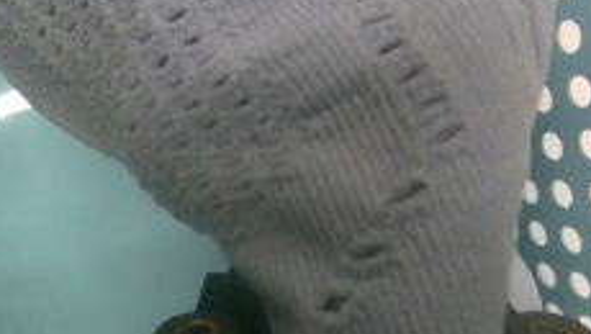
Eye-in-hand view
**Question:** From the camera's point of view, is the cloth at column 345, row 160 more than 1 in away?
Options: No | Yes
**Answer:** Yes

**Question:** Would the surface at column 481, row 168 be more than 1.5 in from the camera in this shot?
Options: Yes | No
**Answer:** Yes

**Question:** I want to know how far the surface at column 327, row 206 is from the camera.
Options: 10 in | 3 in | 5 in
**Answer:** 3 in

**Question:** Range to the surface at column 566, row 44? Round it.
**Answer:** 6 in.

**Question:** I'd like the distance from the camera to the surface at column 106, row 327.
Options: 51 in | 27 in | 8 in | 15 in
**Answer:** 8 in

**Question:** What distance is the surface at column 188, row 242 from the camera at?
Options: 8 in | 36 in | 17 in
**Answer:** 8 in

